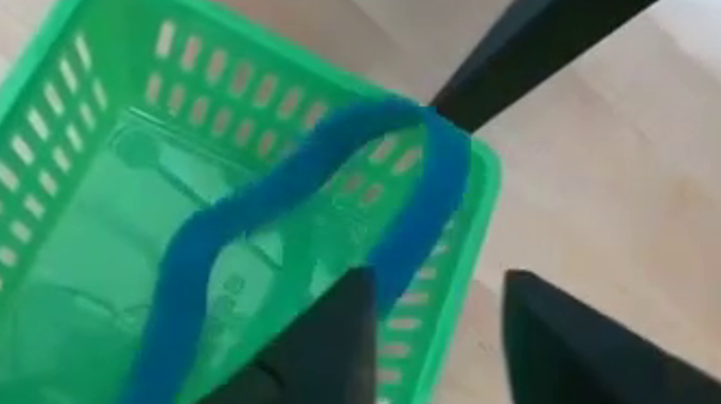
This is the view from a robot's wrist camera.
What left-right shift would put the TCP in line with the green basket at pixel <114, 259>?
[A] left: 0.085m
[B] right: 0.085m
A
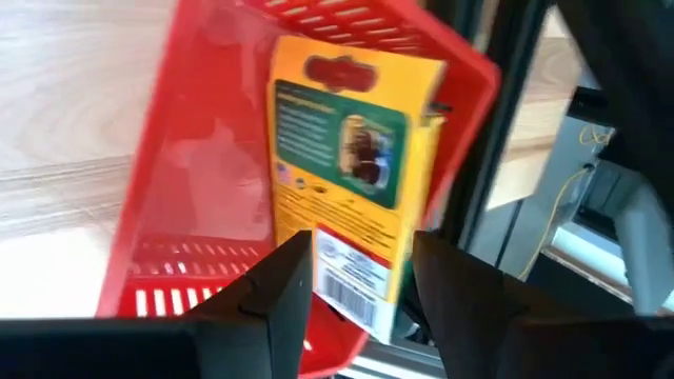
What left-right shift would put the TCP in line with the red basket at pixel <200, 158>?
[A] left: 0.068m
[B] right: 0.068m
A
